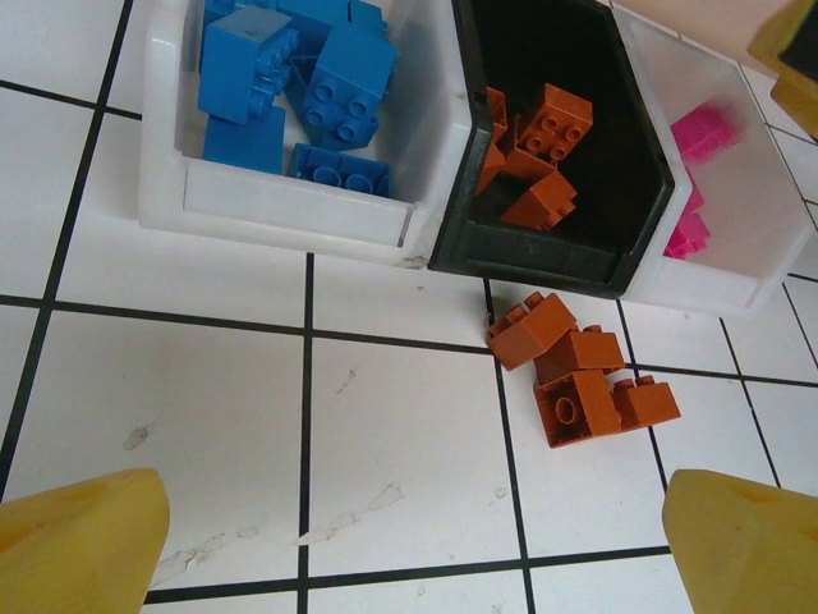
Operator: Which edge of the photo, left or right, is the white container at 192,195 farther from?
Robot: right
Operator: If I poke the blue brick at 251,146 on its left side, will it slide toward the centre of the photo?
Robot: yes
